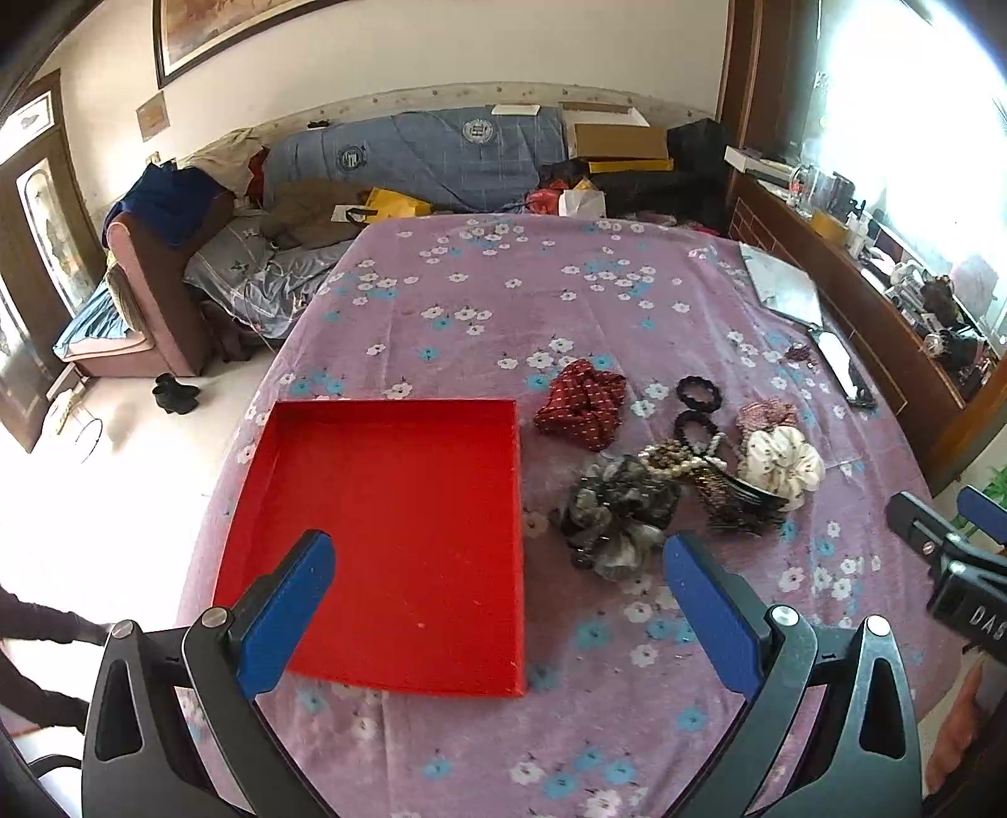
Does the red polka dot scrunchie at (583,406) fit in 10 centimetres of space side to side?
Yep.
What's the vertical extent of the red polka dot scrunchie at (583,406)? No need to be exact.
About 4 centimetres.
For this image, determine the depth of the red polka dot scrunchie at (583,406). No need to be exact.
About 34 centimetres.
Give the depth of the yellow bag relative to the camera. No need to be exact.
About 133 centimetres.
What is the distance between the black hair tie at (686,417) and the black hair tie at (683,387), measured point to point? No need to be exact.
About 4 centimetres.
